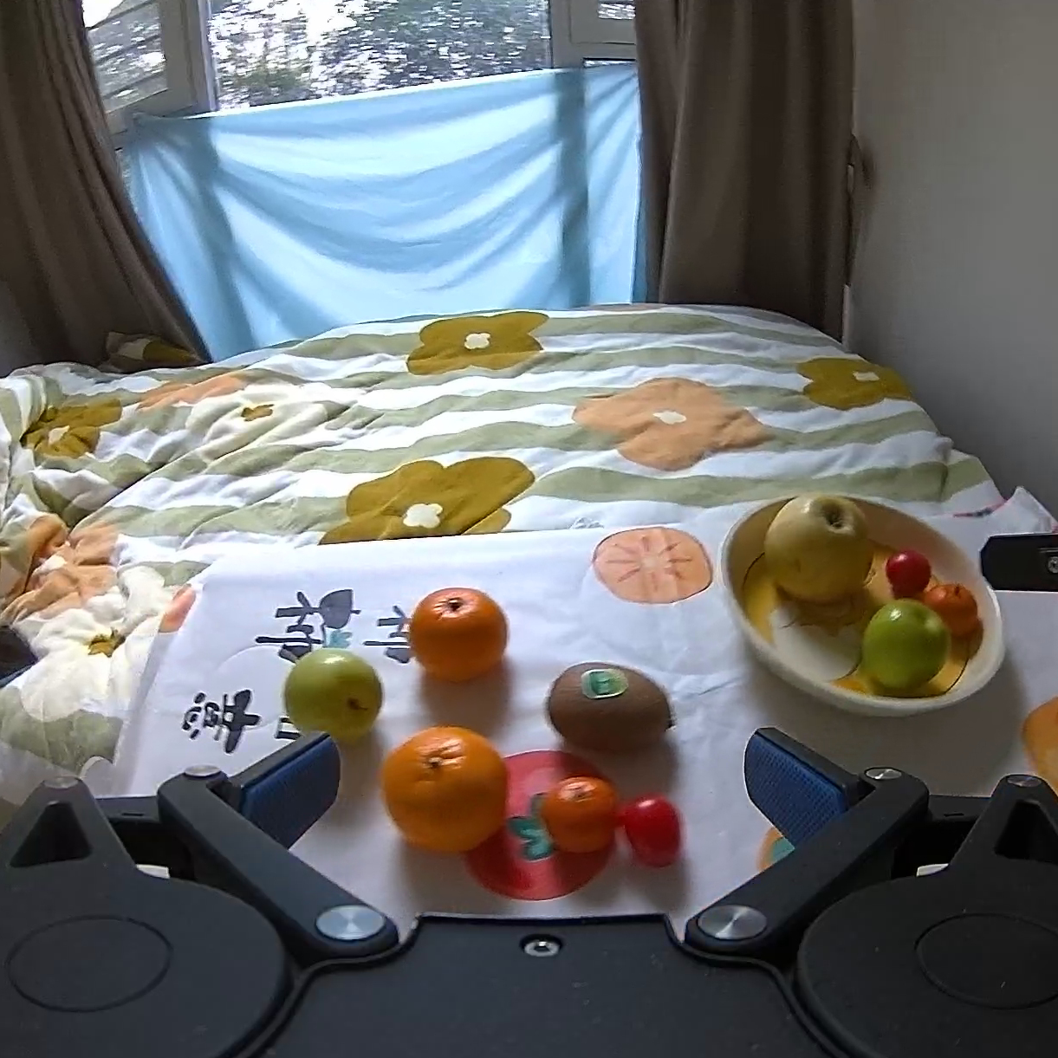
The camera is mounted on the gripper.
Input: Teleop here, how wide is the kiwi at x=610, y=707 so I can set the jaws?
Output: 4.5 cm
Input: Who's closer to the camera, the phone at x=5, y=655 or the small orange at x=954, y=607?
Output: the small orange
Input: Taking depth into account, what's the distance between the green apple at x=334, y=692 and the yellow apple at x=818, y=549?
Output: 28.7 cm
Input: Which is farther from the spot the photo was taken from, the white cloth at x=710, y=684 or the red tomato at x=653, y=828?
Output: the white cloth
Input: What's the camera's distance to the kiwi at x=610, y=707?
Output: 31.3 cm
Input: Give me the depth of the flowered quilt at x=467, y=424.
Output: 96.4 cm
